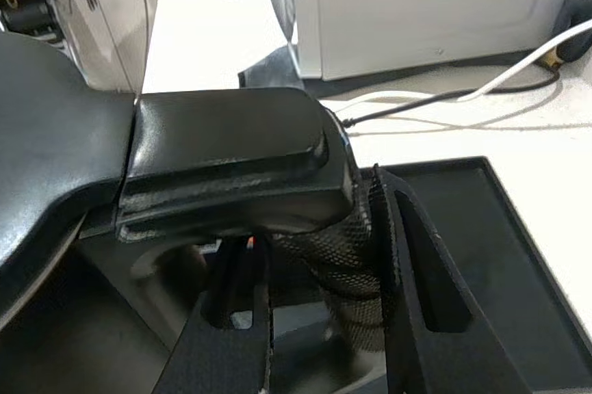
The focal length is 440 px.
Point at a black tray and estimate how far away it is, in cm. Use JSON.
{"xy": [498, 260], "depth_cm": 38.5}
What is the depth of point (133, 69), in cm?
157.9
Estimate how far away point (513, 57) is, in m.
0.604
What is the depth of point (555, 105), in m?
0.538
